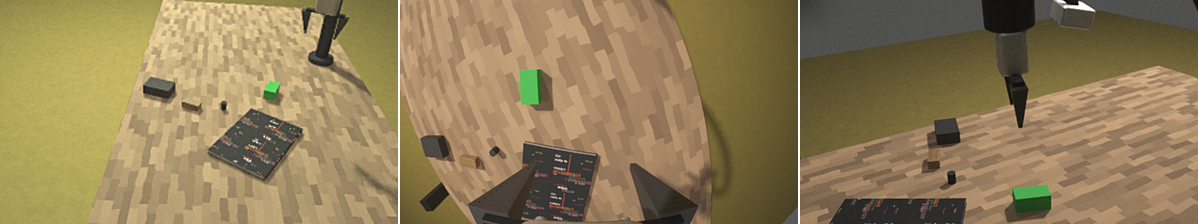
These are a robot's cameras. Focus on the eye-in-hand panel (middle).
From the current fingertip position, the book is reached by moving 5.6 centimetres to the left, 18.2 centimetres down and 21.3 centimetres forward.
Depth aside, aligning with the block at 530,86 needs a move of 9.6 centimetres to the left and 3.2 centimetres up.
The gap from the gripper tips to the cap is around 30.4 centimetres.
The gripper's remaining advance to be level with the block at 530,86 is 20.5 centimetres.
